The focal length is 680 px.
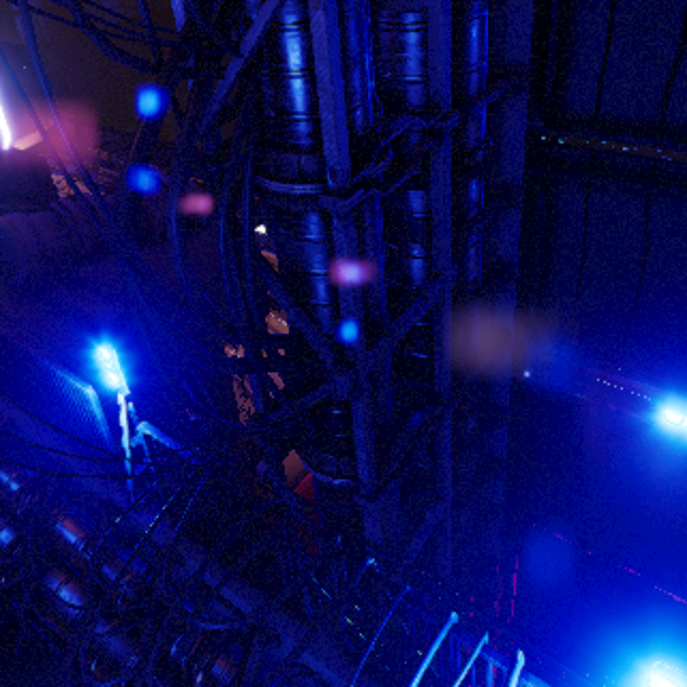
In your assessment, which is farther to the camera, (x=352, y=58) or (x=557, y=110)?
(x=557, y=110)

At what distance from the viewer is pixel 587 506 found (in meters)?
15.6

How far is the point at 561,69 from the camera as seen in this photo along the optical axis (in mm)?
9964

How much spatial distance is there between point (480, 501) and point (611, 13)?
11055 millimetres

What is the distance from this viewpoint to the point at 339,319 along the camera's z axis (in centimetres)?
896

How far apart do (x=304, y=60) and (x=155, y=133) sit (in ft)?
5.81

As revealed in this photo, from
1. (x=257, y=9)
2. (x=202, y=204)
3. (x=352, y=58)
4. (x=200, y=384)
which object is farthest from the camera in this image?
(x=200, y=384)

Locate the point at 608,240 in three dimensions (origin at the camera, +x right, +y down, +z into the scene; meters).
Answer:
(4.18, -1.75, 11.43)

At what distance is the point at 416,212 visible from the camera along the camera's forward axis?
10344 mm

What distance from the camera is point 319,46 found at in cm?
613

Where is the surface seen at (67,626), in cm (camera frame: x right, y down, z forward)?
(-502, 494, 1273)

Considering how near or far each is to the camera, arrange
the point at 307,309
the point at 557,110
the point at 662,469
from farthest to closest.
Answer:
the point at 662,469 → the point at 557,110 → the point at 307,309

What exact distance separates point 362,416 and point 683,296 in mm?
5668

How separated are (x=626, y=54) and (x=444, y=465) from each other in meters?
7.21

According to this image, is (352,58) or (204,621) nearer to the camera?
(352,58)

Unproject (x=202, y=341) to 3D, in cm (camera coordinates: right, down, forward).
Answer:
(-623, -27, 2944)

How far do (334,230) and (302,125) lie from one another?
1.21m

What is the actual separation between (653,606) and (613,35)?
11.8 m

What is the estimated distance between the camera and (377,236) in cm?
867

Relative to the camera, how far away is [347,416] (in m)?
10.1

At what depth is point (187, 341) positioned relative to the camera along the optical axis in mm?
7538

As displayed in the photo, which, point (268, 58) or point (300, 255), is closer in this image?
point (268, 58)

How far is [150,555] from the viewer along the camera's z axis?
1256 centimetres
